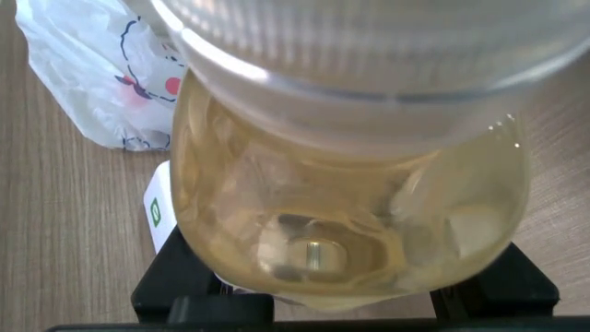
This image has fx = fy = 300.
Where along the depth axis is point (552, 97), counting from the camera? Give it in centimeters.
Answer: Point (552, 97) sits about 33cm away.
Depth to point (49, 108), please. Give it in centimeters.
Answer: I'd say 24cm.
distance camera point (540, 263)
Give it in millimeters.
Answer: It's 333mm away.
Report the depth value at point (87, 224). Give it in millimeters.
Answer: Looks like 206mm.
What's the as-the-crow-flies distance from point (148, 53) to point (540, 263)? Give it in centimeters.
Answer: About 45cm, straight-line.
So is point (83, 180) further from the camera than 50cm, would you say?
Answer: No.
